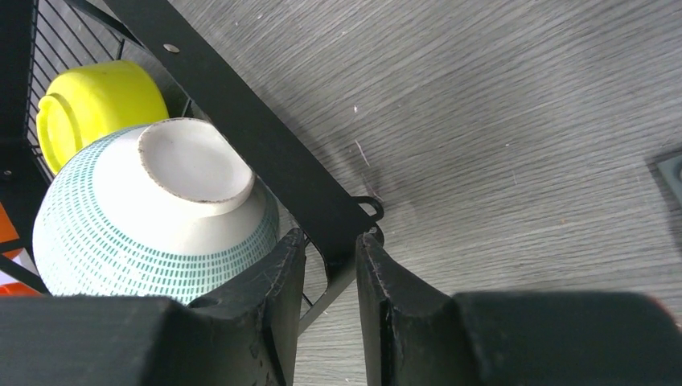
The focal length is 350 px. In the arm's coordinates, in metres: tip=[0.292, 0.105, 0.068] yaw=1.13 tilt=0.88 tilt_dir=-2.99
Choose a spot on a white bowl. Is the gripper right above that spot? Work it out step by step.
White bowl: pixel (157, 220)
Going straight down, the gripper lands at: (329, 239)
Gap right in the image ≈ -0.043 m
Gap up in the image ≈ 0.013 m
Image right, in the arm's axes = (cos(yaw), sin(yaw)) = (cos(1.13), sin(1.13)) = (0.427, 0.904)
Image up, in the arm's axes = (-sin(yaw), cos(yaw)) = (-0.904, 0.427)
Move = gap right × image right + gap up × image up = -0.043 × (0.427, 0.904) + 0.013 × (-0.904, 0.427) = (-0.030, -0.033) m
New position = tip + move = (0.292, 0.105) + (-0.030, -0.033) = (0.262, 0.072) m
Distance to move = √((-0.030)² + (-0.033)²) = 0.045 m
Lined up (within 0.02 m)? 0.045 ≥ 0.02, so no
